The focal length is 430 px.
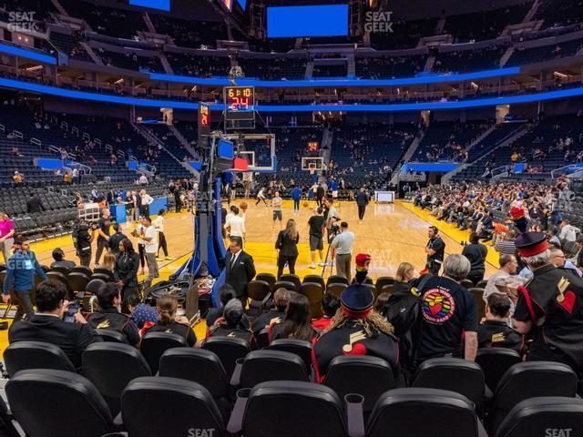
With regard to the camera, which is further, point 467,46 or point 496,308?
point 467,46

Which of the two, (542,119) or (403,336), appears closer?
(403,336)

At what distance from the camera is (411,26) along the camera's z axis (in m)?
45.3

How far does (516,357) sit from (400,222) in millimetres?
17901

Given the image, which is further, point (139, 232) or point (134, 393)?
point (139, 232)

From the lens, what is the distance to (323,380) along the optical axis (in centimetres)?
277

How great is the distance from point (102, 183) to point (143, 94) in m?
18.2

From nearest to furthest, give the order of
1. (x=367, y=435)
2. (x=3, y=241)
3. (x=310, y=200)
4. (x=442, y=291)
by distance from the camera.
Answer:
(x=367, y=435)
(x=442, y=291)
(x=3, y=241)
(x=310, y=200)

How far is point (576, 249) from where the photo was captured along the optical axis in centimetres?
1035

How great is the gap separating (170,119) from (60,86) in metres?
11.4

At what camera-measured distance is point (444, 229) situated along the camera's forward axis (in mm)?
19172

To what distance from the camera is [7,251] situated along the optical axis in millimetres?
9883

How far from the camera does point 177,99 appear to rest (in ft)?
134

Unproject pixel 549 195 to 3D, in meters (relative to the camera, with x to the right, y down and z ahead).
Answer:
(10.93, -0.98, 18.17)

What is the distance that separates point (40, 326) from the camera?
3271 mm

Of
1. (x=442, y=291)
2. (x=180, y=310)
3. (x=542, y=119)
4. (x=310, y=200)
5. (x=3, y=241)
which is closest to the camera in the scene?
(x=442, y=291)

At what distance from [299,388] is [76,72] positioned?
42.6 m

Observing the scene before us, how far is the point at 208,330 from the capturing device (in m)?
4.38

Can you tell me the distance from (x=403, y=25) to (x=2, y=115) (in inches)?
1497

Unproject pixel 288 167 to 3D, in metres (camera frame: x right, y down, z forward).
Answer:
(-0.29, -4.73, 39.47)

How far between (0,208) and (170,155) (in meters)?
24.1

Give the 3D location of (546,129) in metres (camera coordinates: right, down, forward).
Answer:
(20.53, -7.16, 34.62)

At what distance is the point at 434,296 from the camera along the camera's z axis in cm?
349
